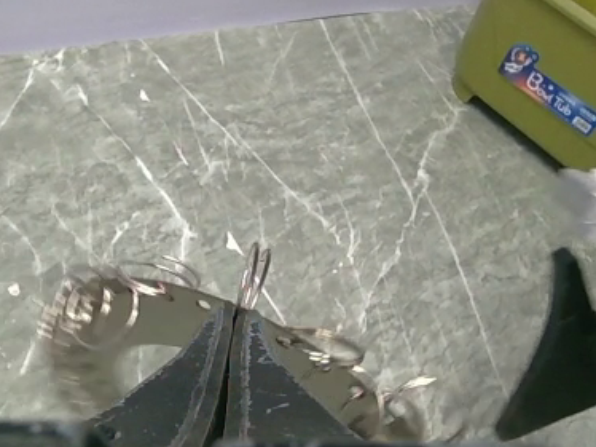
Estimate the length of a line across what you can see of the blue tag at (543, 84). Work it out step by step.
Real span ≈ 11.9 cm
Endpoints: (508, 53), (593, 130)
Span in the image = sqrt((593 - 508)^2 + (130 - 53)^2) = 115 px
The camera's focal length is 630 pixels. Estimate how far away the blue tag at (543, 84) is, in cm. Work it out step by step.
Distance = focal length * real span / span in the image = 630 * 11.9 / 115 = 65.2 cm
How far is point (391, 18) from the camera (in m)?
0.829
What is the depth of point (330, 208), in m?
0.584
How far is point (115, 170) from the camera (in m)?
0.553
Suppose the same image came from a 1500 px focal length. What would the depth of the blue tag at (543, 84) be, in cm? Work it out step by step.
Distance = focal length * real span / span in the image = 1500 * 11.9 / 115 = 155.2 cm
